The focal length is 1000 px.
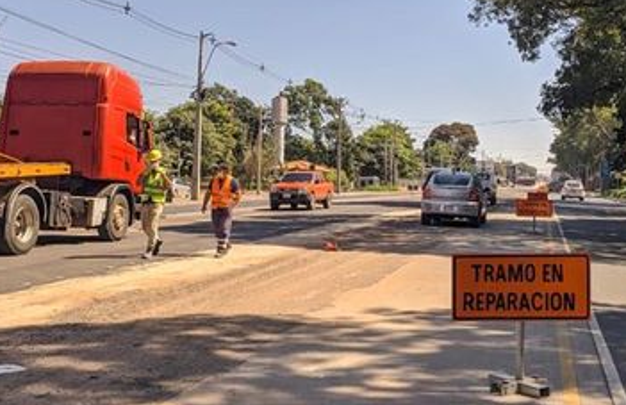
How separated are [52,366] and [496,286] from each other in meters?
3.76

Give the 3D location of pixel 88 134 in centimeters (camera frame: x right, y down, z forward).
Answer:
(-459, -139, 2051)

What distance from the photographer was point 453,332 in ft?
35.0

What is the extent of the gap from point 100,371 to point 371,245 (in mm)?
14344

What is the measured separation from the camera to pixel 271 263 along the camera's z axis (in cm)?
1777

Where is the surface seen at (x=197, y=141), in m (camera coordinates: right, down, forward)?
(-6.41, -3.36, 55.44)

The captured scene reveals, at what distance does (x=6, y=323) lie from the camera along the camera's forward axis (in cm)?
1072

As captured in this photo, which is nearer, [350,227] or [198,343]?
[198,343]

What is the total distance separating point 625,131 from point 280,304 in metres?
49.2

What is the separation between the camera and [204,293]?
1355cm

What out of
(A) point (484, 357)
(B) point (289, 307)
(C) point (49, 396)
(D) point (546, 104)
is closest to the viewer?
(C) point (49, 396)

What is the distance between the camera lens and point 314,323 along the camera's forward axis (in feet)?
36.7

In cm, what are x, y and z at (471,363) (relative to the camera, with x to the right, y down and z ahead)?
(143, 144, 906)

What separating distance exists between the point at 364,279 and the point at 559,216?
2744cm

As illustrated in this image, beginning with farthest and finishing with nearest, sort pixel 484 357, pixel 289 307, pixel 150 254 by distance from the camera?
pixel 150 254, pixel 289 307, pixel 484 357

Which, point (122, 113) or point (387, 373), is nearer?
point (387, 373)

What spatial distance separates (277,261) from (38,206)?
4.85 metres

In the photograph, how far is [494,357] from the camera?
9338 mm

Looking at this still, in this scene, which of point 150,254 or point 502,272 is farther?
point 150,254

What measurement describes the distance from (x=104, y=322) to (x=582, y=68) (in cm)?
4199

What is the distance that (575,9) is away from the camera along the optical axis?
40938 millimetres

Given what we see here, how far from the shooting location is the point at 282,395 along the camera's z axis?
767cm

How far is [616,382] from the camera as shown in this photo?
8335 millimetres
